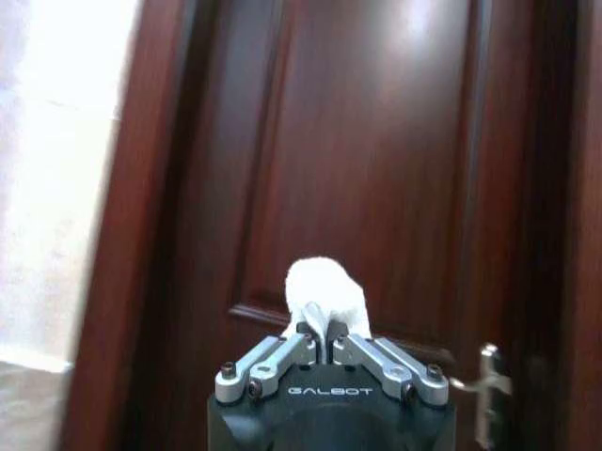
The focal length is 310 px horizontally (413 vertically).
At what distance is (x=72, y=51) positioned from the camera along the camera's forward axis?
529mm

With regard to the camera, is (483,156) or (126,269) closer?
(126,269)

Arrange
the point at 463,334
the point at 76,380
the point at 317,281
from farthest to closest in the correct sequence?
the point at 463,334, the point at 76,380, the point at 317,281

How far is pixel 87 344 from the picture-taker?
0.46 m

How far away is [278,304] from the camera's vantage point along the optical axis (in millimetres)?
570

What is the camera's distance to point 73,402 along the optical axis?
44.8cm

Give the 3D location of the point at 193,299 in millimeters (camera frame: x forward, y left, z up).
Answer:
(563, 200, -95)

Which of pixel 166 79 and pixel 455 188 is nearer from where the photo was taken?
pixel 166 79

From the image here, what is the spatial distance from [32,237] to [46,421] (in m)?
0.21

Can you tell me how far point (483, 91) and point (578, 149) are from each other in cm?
18.2

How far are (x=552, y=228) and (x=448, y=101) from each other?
0.26 meters

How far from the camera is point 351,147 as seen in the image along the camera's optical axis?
23.72 inches

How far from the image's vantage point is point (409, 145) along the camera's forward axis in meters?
0.61

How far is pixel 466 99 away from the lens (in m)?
0.62

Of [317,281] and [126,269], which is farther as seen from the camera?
[126,269]

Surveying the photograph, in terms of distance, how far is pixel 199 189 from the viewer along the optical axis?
0.58m

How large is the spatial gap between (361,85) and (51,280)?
59.7 cm

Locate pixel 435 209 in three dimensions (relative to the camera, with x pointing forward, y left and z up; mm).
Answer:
(599, -257, 29)

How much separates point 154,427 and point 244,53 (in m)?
0.53

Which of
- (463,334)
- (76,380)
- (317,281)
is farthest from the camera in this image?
(463,334)

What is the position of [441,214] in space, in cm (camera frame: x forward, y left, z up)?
(59.9, -27.0, 2.2)

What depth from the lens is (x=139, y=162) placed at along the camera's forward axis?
48.0 cm

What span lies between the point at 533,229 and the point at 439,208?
0.18m
